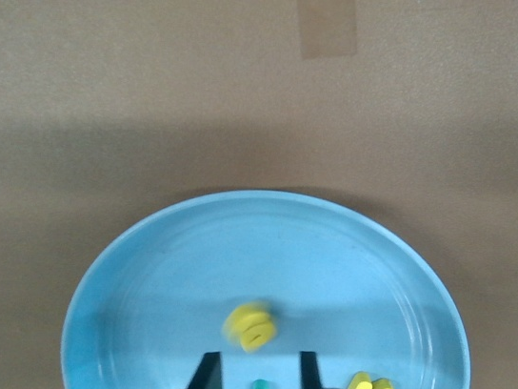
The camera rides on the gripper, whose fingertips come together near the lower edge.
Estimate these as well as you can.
Q: With 1 cm more along my pointing direction, would I still be short of the blue plate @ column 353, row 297?
A: yes
Q: In the camera on the hand, the blue plate is how much up or down from the gripper center line?
A: Around 2.8 cm up, I think.
Q: lateral offset of the blue plate from the end effector's fingertips.
A: 4.5 cm to the right, more or less.
